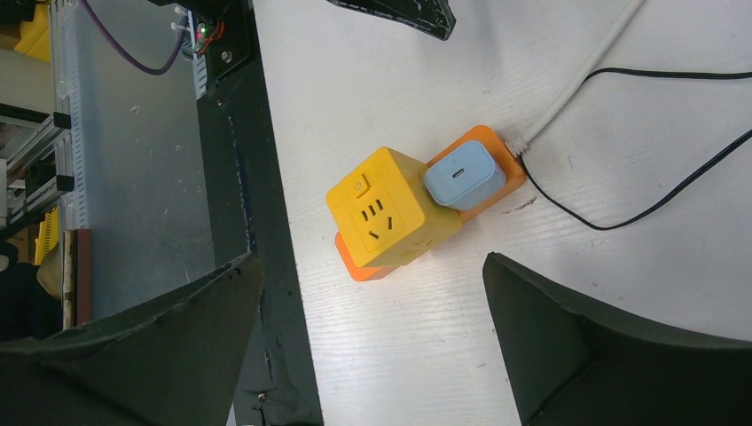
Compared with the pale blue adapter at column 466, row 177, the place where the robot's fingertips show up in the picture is lower.
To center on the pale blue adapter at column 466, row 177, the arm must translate right.
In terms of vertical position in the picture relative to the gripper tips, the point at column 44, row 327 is further down.
